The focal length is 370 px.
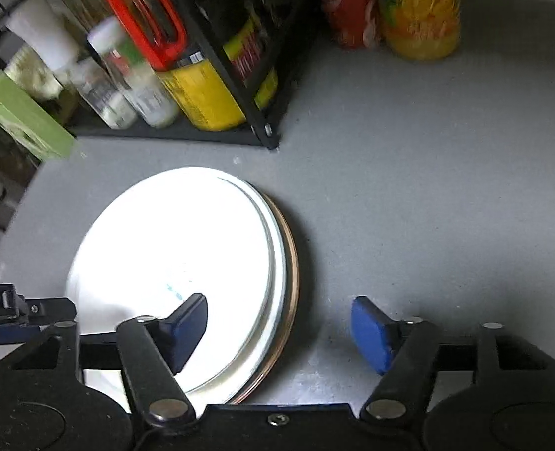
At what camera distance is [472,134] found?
250 millimetres

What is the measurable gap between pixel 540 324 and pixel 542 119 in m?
0.160

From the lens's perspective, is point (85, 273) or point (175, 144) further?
point (175, 144)

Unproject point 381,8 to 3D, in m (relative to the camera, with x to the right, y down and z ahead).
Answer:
(0.093, -0.192, 0.279)

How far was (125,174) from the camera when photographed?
1.240 ft

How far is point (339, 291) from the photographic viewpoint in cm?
23.7

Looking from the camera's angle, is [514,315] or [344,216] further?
[344,216]

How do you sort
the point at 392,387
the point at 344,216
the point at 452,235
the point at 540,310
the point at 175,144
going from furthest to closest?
the point at 175,144
the point at 344,216
the point at 452,235
the point at 540,310
the point at 392,387

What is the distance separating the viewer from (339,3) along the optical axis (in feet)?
0.963

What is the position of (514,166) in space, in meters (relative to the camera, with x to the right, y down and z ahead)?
(0.171, -0.041, 0.224)

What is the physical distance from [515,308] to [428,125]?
156mm

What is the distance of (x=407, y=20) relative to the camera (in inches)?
10.49

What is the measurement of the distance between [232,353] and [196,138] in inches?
8.82

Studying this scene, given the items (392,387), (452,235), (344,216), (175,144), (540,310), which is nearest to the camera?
(392,387)

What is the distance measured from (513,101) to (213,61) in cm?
23.7

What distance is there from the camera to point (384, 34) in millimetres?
314

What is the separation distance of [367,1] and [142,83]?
0.758 feet

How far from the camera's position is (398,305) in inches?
8.49

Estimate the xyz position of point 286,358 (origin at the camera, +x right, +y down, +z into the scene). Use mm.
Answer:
(6, 84, 223)

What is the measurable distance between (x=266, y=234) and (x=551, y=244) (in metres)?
0.186

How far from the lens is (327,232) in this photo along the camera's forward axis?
261 millimetres

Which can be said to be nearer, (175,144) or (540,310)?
(540,310)

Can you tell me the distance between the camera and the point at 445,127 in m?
0.262
